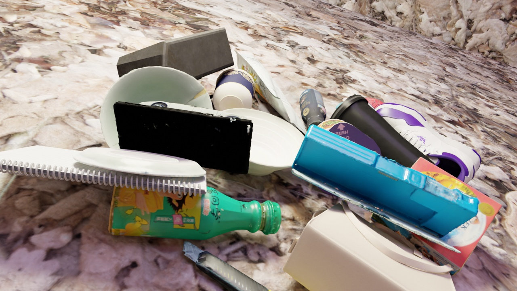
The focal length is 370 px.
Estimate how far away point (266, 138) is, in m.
0.616
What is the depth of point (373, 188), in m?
0.476
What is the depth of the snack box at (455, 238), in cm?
59.7
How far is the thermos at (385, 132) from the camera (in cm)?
75.6
